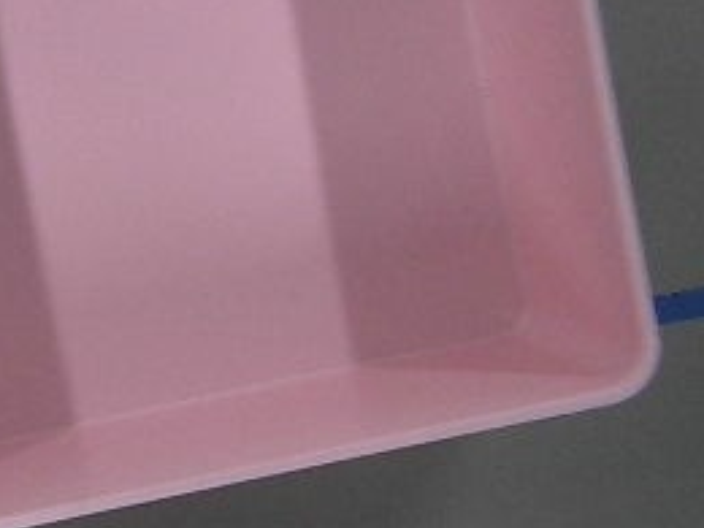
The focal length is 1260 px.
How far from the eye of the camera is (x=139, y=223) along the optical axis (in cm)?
42.3

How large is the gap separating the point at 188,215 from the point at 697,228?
175 mm

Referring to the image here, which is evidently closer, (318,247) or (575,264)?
(575,264)

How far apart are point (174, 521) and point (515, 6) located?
0.674ft

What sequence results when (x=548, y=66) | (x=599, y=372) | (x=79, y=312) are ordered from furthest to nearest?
(x=79, y=312), (x=548, y=66), (x=599, y=372)

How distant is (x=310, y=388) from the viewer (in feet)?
1.40

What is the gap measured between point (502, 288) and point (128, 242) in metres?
0.13

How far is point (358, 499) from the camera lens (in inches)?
17.14

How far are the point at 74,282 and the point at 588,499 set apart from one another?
0.19 metres

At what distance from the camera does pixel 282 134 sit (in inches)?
16.85

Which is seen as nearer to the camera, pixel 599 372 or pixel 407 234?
pixel 599 372

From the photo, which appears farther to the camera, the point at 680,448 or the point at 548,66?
the point at 680,448

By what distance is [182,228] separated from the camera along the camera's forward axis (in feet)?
1.39

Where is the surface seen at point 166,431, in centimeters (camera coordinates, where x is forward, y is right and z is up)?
(40.4, -6.0, -5.4)

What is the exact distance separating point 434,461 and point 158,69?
0.16 meters

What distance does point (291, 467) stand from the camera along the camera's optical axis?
0.34m

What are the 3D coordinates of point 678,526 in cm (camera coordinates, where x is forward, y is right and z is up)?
(44.7, 11.0, -8.9)

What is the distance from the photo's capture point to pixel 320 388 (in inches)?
16.76

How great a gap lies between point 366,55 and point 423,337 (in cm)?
9.8

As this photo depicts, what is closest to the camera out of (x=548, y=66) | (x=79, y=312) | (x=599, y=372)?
(x=599, y=372)

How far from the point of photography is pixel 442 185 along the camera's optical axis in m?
0.43

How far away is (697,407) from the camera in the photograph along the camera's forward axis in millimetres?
447

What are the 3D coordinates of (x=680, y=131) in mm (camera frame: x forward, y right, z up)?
(445, 113, 46)
